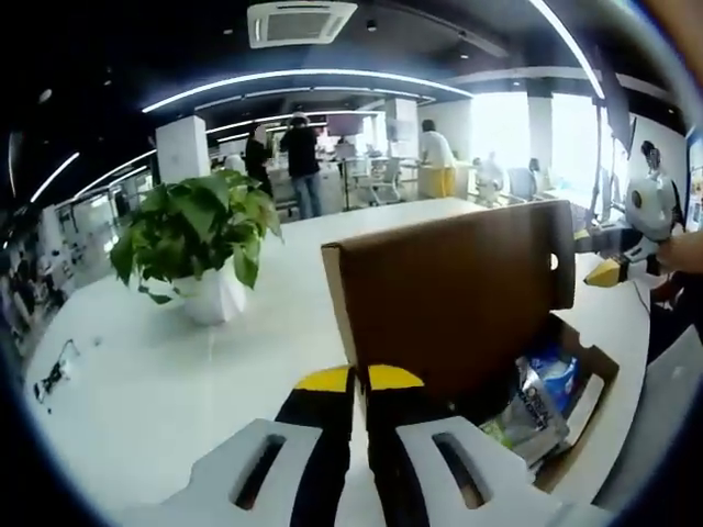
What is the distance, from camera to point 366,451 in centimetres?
20.0

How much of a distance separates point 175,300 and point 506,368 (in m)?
0.720

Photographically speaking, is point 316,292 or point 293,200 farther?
point 293,200

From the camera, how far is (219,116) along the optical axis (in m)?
4.109

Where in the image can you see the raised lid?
(450,298)

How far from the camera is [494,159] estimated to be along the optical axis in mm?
3622

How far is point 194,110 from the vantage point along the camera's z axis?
321.8cm

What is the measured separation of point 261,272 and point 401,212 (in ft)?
2.183

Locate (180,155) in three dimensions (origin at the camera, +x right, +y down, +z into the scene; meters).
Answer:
(-3.820, -2.271, 3.458)

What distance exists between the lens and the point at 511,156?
387.5 cm

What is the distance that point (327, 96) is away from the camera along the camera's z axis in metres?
4.698

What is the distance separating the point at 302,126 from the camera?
226.9 centimetres

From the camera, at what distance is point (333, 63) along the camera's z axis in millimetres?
3012

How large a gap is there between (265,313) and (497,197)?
4.360 meters

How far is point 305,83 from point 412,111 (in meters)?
3.184

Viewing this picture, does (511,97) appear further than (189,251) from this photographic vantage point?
Yes

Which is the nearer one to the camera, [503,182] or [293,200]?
[293,200]

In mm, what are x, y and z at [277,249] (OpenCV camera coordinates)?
(-267, -39, 721)
